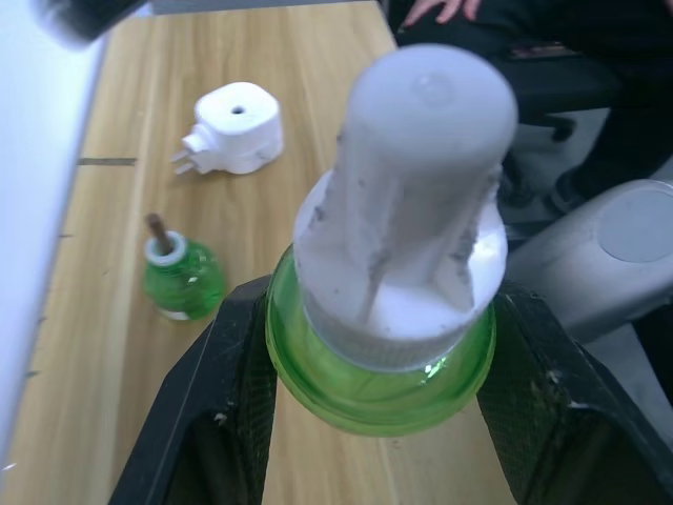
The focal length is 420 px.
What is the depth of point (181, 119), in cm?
36.9
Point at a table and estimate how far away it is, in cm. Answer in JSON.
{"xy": [317, 63], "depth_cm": 42.0}
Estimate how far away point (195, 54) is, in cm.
42.9
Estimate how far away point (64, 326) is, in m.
0.254
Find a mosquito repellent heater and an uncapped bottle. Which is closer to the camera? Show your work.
Mosquito repellent heater: pixel (233, 128), depth ≈ 29.9 cm
Uncapped bottle: pixel (181, 278), depth ≈ 22.8 cm
Compare the depths: 22.8 < 29.9
Closer to the camera: uncapped bottle
